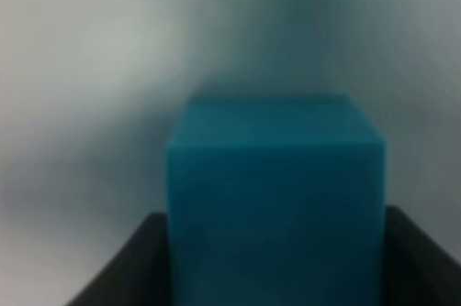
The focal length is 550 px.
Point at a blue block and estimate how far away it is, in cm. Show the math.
Location: (276, 212)
Endpoints: (168, 207), (384, 207)
Size in the image = 384 - 168 = 216 px
Physical size: about 4.3 cm
Depth = focal length * physical size / size in the image = 550 * 4.3 / 216 = 10.9 cm
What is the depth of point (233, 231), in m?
0.11
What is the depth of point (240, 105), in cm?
13.2
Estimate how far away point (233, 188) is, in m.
0.11
